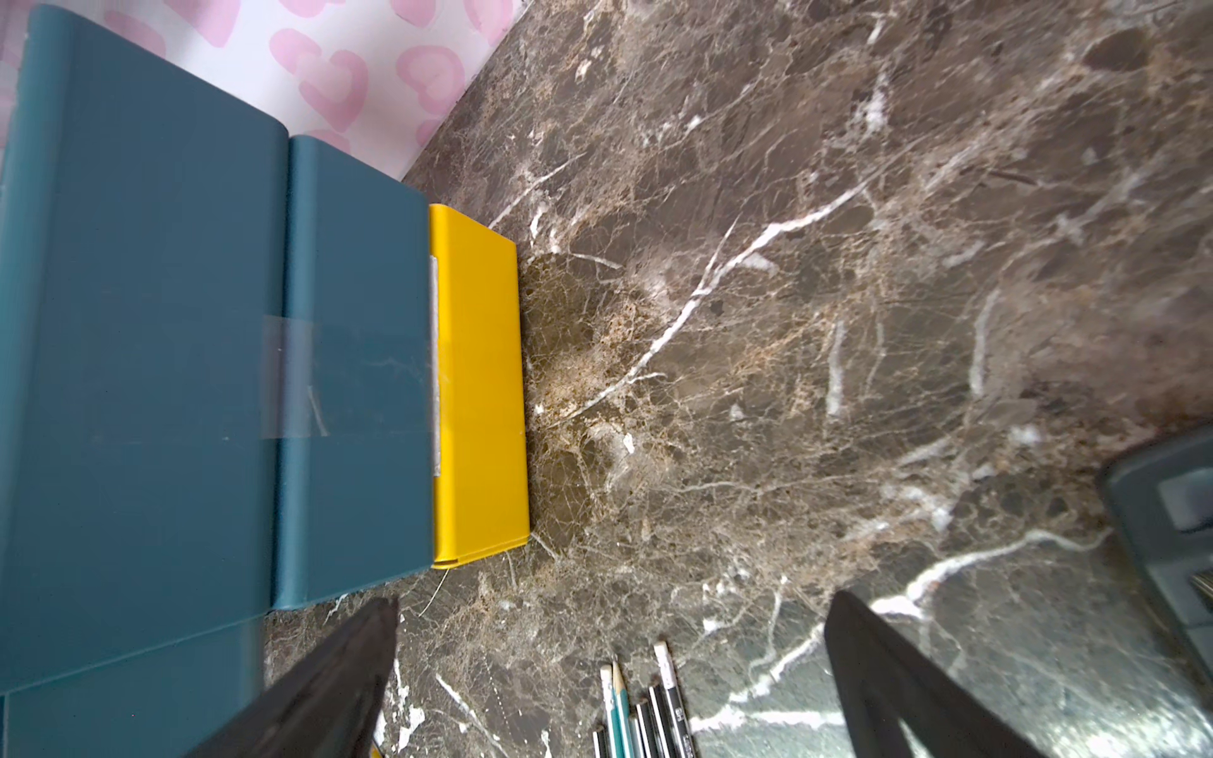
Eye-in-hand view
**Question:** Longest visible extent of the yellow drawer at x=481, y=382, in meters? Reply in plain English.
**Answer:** The object referred to as the yellow drawer at x=481, y=382 is roughly 0.201 meters long.

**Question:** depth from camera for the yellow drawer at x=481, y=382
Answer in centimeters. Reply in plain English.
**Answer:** From the viewpoint of this photo, the yellow drawer at x=481, y=382 is 27.1 centimeters away.

